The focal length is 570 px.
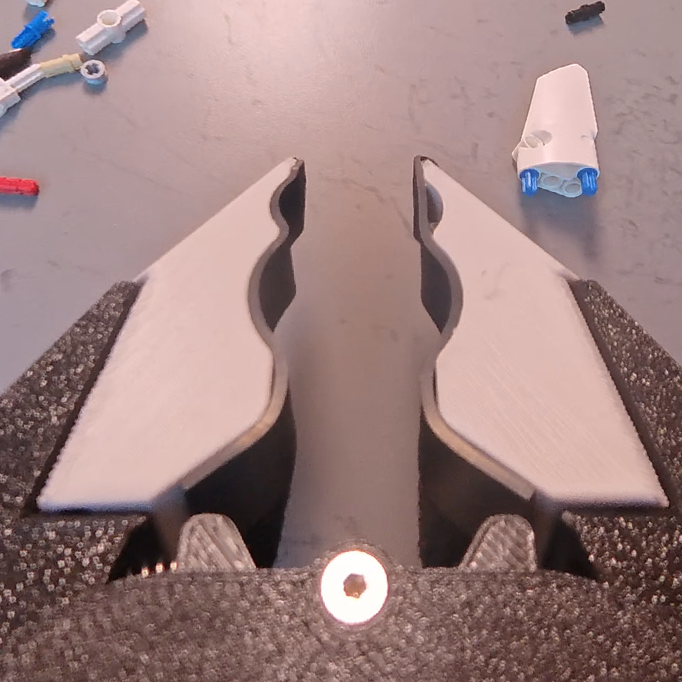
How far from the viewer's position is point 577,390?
0.078 meters

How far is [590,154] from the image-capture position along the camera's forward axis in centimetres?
16.9

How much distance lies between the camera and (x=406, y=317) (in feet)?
0.559

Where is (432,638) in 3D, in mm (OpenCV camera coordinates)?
(8, 24, 55)

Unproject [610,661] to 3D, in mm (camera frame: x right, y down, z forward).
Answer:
(23, 26, 53)

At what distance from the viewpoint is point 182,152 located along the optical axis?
0.578ft

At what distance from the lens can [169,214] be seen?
0.563ft

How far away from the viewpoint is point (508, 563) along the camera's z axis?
6.2 centimetres

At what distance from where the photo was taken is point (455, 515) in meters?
0.082

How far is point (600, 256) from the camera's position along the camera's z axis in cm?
17.9

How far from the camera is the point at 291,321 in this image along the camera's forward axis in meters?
0.168
